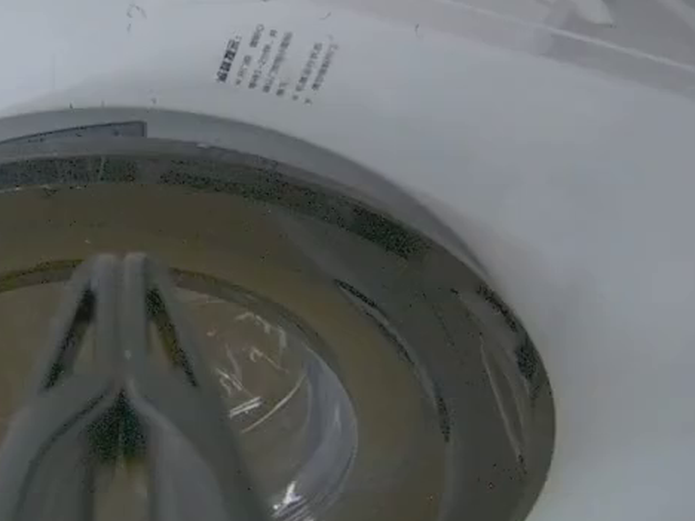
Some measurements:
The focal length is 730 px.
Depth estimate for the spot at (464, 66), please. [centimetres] 33.7 cm
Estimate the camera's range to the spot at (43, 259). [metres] 0.327 m
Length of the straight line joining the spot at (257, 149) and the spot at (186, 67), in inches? 1.9 in
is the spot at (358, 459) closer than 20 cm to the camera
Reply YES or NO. NO
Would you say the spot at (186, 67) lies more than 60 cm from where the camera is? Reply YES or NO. NO
